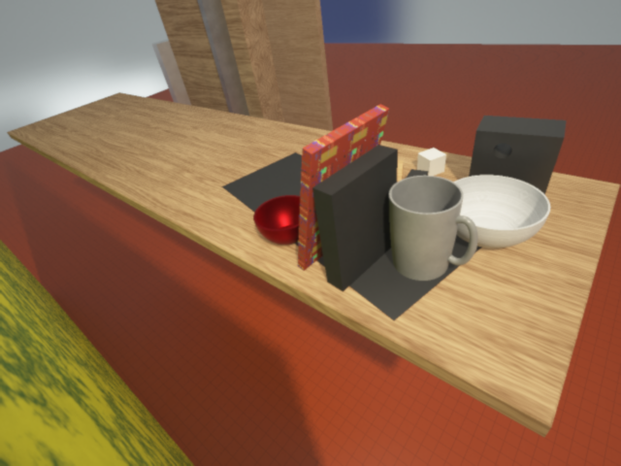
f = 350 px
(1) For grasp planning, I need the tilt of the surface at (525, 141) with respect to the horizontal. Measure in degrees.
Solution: 90
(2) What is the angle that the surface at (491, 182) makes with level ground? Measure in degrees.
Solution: 85
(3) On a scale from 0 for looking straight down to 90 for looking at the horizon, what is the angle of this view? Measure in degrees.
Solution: 52
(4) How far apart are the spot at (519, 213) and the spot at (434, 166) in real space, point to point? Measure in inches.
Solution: 8
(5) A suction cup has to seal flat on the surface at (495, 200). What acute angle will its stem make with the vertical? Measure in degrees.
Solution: 55
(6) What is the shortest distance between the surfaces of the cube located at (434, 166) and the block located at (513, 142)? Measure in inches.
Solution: 2
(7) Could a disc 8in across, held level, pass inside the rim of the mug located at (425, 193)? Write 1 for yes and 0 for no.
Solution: 0
